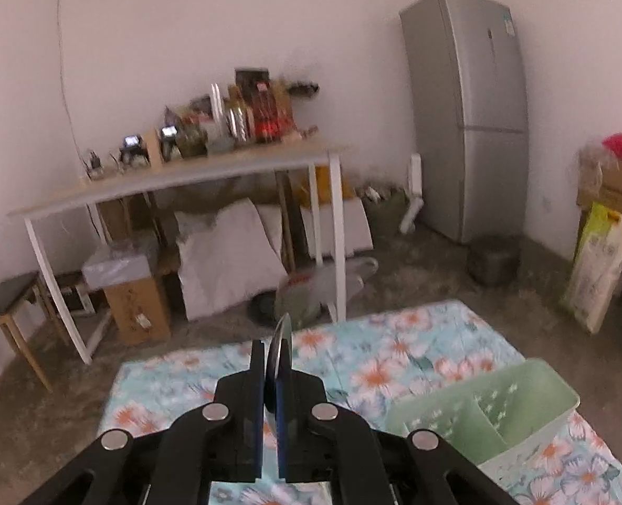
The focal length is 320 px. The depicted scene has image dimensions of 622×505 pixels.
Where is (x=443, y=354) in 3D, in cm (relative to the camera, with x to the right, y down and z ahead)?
(18.5, 13.5, 39.9)

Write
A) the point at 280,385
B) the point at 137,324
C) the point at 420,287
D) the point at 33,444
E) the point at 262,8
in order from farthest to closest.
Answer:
the point at 262,8 → the point at 420,287 → the point at 137,324 → the point at 33,444 → the point at 280,385

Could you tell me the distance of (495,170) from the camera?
1.794m

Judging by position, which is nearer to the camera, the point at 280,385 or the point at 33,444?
the point at 280,385

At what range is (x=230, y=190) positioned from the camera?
1899 mm

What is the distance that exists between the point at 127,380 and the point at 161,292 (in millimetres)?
960

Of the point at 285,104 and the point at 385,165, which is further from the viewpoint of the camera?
the point at 385,165

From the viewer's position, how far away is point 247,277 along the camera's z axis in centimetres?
154.0

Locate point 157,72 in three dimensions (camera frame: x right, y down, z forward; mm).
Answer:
(-1021, -1289, 1810)

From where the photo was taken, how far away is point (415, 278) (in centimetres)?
164.8

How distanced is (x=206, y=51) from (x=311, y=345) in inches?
85.07

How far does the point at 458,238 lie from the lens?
1.960 meters

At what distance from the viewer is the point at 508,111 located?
1662 millimetres

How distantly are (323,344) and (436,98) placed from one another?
1.991 metres

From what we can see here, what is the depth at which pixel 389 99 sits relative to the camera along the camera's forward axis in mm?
2130

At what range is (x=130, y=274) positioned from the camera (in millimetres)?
1150

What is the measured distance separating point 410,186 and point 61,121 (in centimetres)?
264.9

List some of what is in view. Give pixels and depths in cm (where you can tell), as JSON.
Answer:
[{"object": "flowered tablecloth", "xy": [435, 351], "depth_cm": 40.5}, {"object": "metal spoon", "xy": [283, 330]}]
